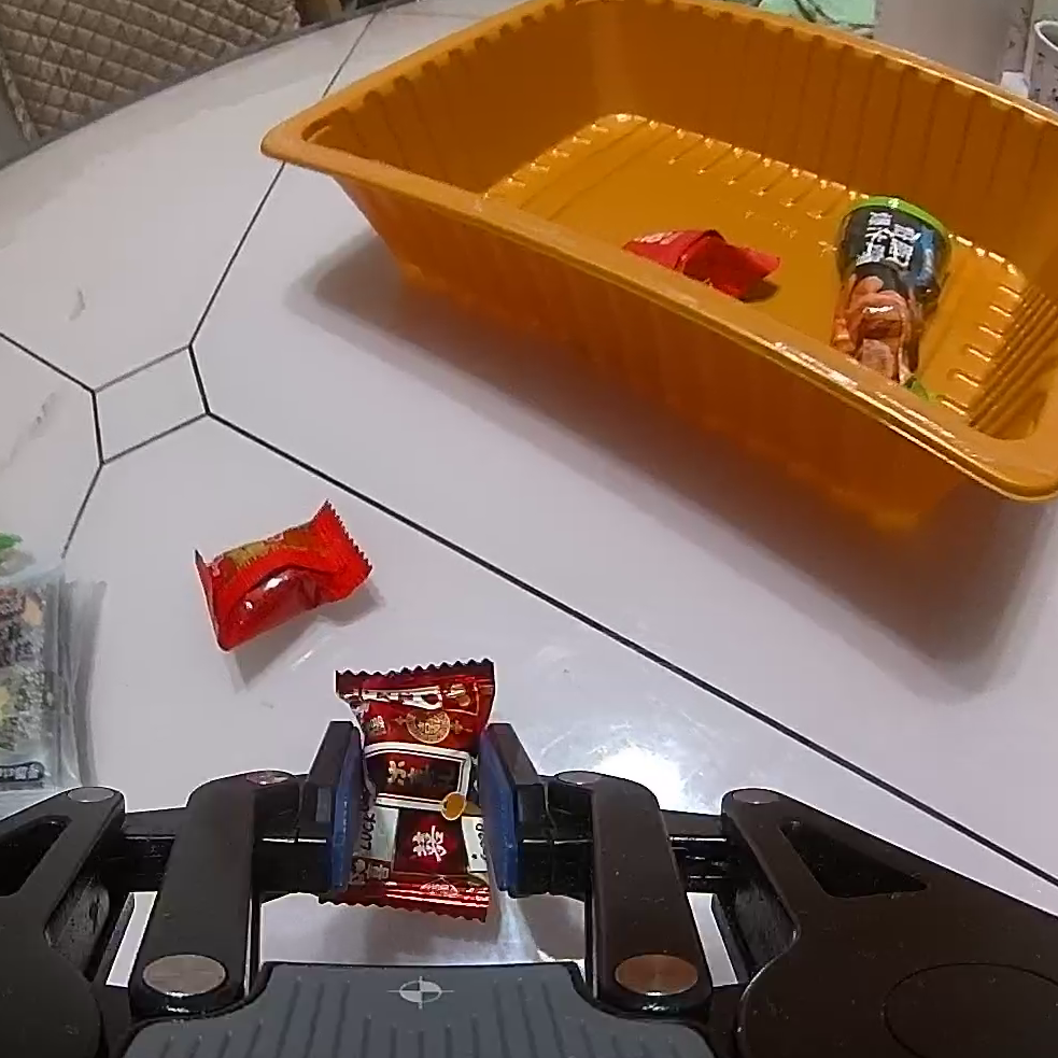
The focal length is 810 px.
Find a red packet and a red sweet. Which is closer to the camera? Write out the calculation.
Red packet: pixel (418, 847), depth ≈ 13.0 cm
Red sweet: pixel (310, 565), depth ≈ 22.0 cm
Depths: 13.0 < 22.0
Closer: red packet
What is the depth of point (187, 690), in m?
0.22
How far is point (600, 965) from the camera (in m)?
0.06
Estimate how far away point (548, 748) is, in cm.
19.5
